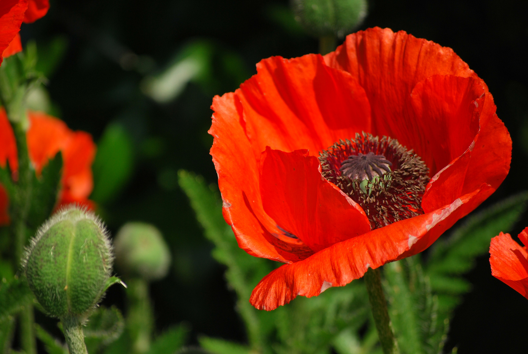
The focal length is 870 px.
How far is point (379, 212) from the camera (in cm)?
36.4
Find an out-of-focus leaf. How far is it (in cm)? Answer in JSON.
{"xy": [227, 250], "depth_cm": 43.1}
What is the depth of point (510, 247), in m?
0.313
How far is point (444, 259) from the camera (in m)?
0.466
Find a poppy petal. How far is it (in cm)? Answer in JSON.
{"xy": [355, 255], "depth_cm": 29.6}
